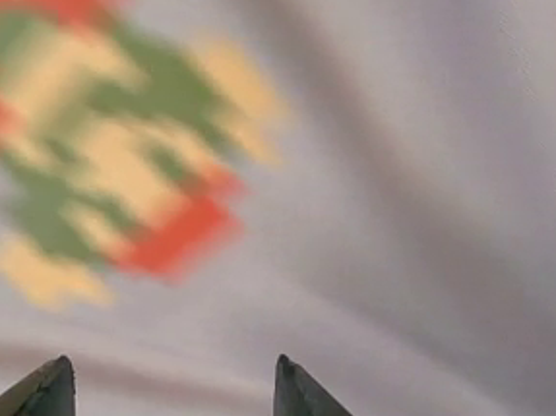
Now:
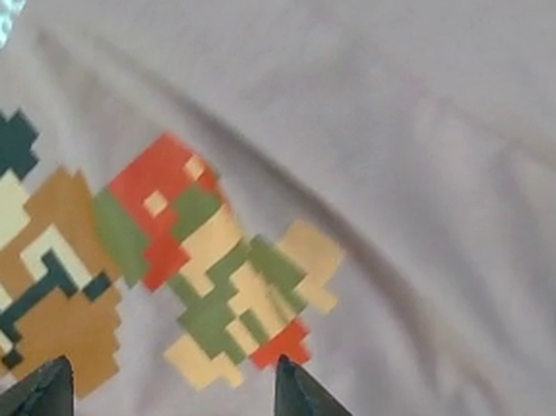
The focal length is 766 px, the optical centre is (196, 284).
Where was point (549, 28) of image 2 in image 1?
out of view
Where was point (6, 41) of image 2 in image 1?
out of view
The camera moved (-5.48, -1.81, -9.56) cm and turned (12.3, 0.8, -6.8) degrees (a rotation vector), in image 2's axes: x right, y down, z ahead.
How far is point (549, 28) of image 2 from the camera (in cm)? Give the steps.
In image 1: out of view, so can't triangulate
Depth by eye ~ 23.1 cm
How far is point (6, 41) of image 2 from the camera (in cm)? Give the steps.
In image 1: out of view, so can't triangulate
Depth by eye ~ 29.6 cm
